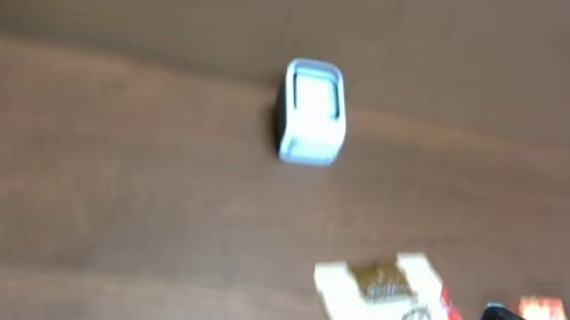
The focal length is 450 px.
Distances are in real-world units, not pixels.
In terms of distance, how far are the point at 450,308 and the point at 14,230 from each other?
524 millimetres

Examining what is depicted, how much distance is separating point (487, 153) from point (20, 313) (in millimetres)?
771

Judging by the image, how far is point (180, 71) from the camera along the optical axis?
721 millimetres

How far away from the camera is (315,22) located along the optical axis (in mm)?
692

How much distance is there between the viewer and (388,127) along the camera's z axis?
0.80m

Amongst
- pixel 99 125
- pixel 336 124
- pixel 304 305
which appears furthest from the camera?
pixel 336 124

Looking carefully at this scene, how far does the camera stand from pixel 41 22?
0.65 m

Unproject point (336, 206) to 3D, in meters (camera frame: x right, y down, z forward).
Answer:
(0.069, 0.065, 0.645)

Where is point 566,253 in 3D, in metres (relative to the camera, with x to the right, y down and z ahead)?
(0.425, 0.144, 0.741)

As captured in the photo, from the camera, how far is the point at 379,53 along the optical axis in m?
0.74

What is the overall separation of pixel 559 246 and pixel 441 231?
209 millimetres

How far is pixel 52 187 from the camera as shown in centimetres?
50.8

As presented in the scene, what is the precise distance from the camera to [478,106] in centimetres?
84.6

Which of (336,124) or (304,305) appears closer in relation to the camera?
(304,305)

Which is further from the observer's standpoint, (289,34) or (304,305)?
(289,34)

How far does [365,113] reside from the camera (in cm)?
81.0

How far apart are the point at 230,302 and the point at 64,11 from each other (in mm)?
485

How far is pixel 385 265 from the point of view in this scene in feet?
1.96

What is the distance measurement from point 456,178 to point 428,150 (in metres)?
0.06

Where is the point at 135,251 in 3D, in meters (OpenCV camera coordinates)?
(-0.169, 0.103, 0.494)

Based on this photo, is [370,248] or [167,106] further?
[167,106]

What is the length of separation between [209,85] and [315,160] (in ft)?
0.68

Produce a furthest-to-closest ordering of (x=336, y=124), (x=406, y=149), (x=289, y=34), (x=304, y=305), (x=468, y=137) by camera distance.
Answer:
(x=468, y=137)
(x=406, y=149)
(x=289, y=34)
(x=336, y=124)
(x=304, y=305)
